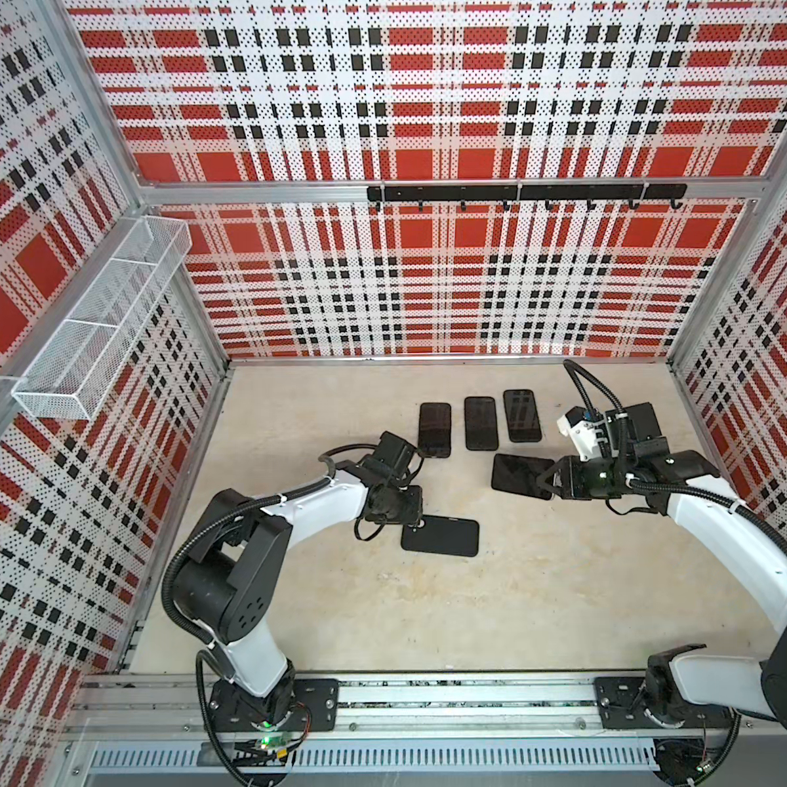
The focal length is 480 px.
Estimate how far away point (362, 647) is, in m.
0.803
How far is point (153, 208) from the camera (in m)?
0.923
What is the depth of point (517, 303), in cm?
117.4
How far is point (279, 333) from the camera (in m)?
1.223
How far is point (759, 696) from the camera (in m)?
0.495
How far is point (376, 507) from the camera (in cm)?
70.1
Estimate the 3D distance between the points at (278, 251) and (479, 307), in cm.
47.8
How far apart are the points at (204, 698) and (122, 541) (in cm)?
32.8
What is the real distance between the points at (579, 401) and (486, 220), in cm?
45.8
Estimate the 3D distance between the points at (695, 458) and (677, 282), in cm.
65.5
